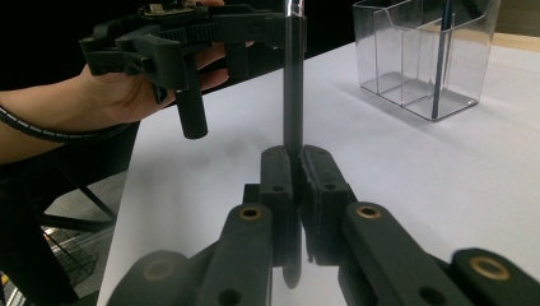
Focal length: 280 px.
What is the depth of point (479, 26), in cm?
22.2
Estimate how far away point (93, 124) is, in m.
0.277
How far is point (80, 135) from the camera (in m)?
0.280
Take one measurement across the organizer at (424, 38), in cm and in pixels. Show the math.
Physical size ≈ 12.8 cm
Edges: (357, 60), (487, 60)
Size in pixels = 487 - 357 = 130 px
